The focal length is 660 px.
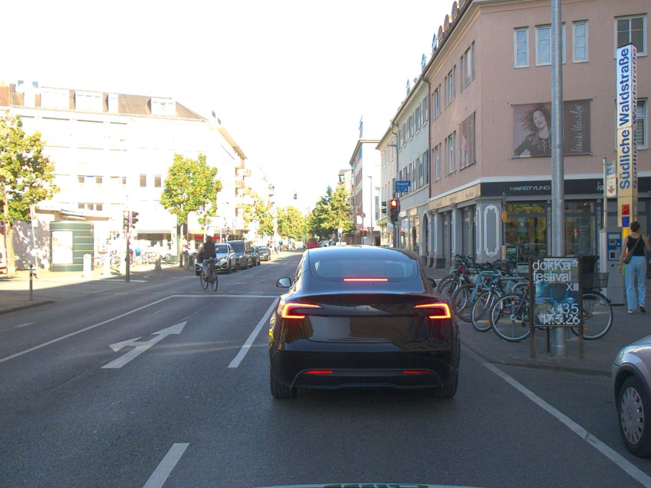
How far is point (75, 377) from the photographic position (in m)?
7.65

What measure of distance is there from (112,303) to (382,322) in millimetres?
13915

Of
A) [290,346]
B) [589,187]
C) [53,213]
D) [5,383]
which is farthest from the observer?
[53,213]

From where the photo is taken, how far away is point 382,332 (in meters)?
5.72

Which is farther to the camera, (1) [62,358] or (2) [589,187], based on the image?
(2) [589,187]

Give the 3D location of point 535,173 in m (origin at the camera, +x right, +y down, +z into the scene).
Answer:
(8.55, -2.76, 26.54)

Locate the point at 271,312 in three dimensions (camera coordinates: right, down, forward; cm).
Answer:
(-118, 142, 1438)

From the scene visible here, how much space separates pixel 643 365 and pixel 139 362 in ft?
19.8

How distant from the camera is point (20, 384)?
727 centimetres

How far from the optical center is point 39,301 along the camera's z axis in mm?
18392

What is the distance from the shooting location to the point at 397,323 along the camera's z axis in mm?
5730

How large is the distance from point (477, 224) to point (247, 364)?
68.7 feet

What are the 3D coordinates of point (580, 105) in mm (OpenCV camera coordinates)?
(10181, -5294, 25978)

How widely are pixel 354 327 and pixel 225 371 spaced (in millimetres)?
2609

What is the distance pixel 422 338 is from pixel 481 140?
2296cm

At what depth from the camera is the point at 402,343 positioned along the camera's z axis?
568cm

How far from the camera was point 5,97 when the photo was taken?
78883 mm

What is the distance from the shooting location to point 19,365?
28.3 ft

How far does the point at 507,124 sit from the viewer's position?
26.9 meters

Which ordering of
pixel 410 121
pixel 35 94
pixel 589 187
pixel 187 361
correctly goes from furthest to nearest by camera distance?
1. pixel 35 94
2. pixel 410 121
3. pixel 589 187
4. pixel 187 361

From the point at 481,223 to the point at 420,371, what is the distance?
73.7 feet

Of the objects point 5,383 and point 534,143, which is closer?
point 5,383

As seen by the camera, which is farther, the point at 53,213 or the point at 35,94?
the point at 35,94
